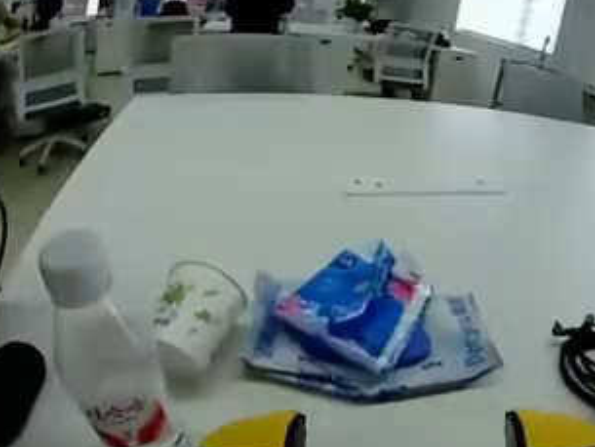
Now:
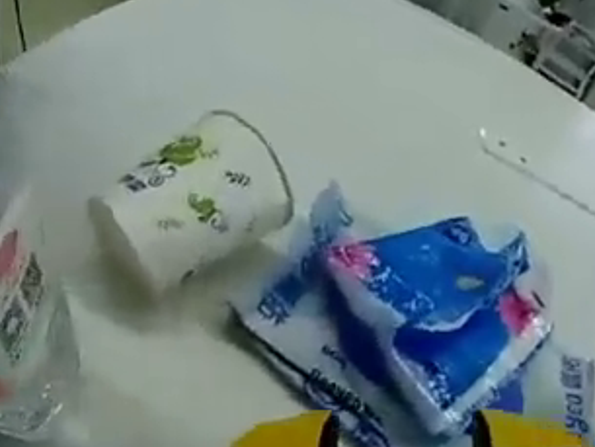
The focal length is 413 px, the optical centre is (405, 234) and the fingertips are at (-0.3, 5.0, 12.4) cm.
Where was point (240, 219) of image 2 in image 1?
[223, 313]
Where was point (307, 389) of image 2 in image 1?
[301, 381]
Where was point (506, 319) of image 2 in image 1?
[397, 295]
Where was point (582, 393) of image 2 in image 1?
[469, 314]
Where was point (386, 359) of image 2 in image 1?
[332, 347]
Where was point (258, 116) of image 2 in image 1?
[198, 250]
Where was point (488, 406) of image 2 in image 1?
[406, 347]
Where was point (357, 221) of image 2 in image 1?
[284, 285]
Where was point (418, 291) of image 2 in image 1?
[333, 305]
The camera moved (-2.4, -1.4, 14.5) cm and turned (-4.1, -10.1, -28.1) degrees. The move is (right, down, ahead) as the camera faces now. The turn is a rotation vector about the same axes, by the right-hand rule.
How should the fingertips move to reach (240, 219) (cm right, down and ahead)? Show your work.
Same point in image 1: (223, 313)
Lens distortion: too large to triangulate
Depth ≈ 16.7 cm
Right of the camera ≈ -7.1 cm
Down from the camera ≈ -0.7 cm
From the fingertips = (right, down, depth) - fingertips = (-7.1, -0.7, 16.7) - (-0.3, 5.0, 12.4) = (-6.8, -5.7, 4.3) cm
Is that point where the fingertips would close? no
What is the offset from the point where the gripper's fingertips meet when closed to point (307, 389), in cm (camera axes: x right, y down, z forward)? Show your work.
Same point in image 1: (301, 381)
Lens distortion: noticeable, but triangulation still works here
With the camera's turn undone = (301, 381) rotated by (4.1, 10.1, 28.1) degrees = (328, 299)
Disparity in y = 299 - 389 = -90 px
Pixels from centre = 299 - 234 = 65 px
Depth = (focal length * move down - pixels from centre * move ahead) / disparity = (413 * (-1.4) - 65 * 14.5) / (-90) = (-578.2 - 942.5) / (-90) = -1520.7 / (-90) = 16.9 cm
Right of the camera ≈ -4.3 cm
Down from the camera ≈ 6.8 cm
From the fingertips = (right, down, depth) - fingertips = (-4.3, 6.8, 16.9) - (-0.3, 5.0, 12.4) = (-4.0, 1.8, 4.5) cm
Is that point where the fingertips would close? no
